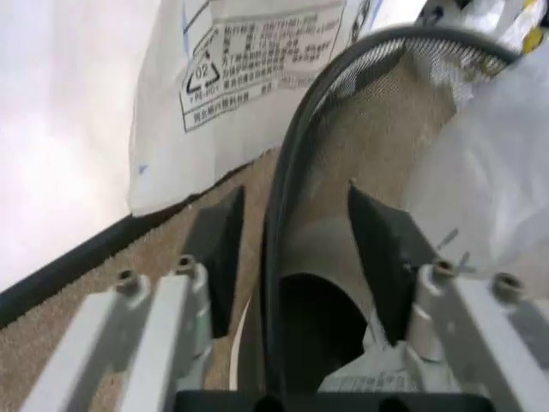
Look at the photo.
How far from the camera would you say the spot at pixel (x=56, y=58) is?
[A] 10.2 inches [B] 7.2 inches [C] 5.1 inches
[B]
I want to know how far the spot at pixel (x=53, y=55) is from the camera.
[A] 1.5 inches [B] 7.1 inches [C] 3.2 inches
[B]
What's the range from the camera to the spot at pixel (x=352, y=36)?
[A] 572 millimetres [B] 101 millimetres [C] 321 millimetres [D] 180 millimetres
[C]
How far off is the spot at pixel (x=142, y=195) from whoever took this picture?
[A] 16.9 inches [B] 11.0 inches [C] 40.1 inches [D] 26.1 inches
[B]
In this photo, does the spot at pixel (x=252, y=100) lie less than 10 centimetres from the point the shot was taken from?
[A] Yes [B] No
[B]
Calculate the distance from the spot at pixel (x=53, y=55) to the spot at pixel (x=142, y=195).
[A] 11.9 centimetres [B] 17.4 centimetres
[A]
